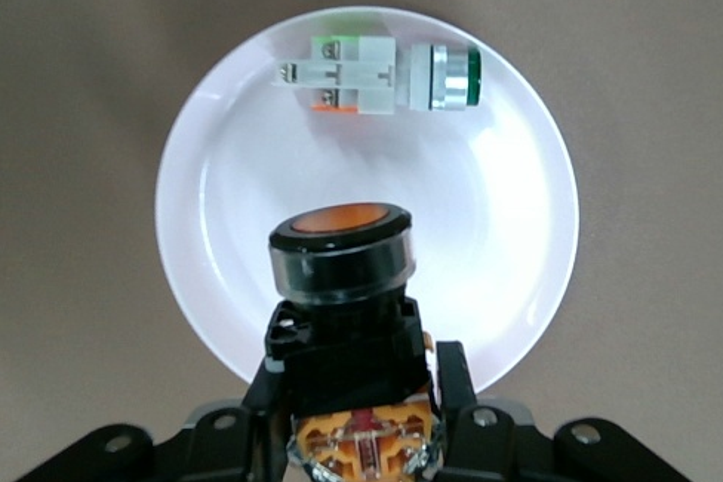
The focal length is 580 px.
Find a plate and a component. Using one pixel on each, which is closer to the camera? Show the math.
Plate: pixel (482, 174), depth: about 26.0 cm
Component: pixel (353, 73), depth: about 22.3 cm
Compare the depths: 22.3 < 26.0
Closer: component
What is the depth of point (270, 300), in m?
0.275
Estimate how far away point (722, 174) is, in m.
0.258
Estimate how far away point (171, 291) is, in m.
0.278
